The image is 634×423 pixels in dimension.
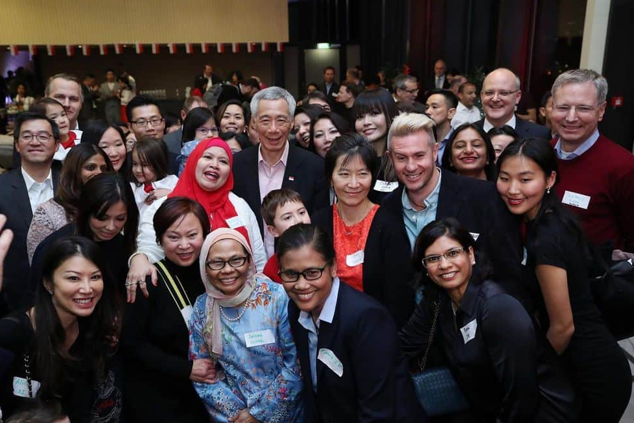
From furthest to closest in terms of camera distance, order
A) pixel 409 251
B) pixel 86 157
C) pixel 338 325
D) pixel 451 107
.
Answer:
pixel 451 107 > pixel 86 157 > pixel 409 251 > pixel 338 325

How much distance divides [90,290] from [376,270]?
1.27 metres

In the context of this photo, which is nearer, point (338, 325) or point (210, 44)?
point (338, 325)

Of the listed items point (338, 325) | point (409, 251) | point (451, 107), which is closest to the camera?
point (338, 325)

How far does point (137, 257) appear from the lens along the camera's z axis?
241 centimetres

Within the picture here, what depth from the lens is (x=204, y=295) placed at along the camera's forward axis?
2.29 meters

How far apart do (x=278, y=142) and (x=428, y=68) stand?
9.55m

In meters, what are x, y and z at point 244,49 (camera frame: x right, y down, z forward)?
(-2.36, -5.21, 16.32)

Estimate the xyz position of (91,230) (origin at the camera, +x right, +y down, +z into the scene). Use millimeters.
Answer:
(-1135, 97, 2523)

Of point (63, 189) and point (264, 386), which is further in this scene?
point (63, 189)

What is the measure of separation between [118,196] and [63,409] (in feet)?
3.23

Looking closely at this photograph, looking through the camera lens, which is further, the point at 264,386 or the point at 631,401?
the point at 631,401

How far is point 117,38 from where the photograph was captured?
13827 millimetres

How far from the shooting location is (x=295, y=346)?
2.20m

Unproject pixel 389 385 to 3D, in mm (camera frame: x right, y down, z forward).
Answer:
(278, 670, 1951)

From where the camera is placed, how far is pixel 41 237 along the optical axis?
267 cm

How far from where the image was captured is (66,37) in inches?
527

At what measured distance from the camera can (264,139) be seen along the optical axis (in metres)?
3.26

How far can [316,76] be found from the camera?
1737 centimetres

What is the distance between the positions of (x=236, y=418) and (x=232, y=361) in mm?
242

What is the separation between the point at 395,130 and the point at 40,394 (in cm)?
193

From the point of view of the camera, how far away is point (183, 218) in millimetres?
2378

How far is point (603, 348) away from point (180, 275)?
1.89 m
